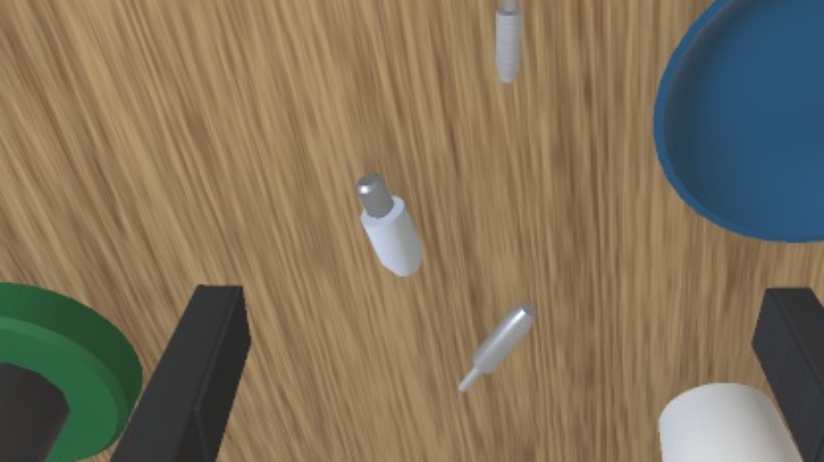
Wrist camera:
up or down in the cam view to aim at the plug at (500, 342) down
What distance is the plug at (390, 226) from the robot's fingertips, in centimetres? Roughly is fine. about 13 cm
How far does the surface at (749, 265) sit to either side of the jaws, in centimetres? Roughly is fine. right: 10 cm
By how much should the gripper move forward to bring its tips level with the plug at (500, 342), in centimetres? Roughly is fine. about 12 cm
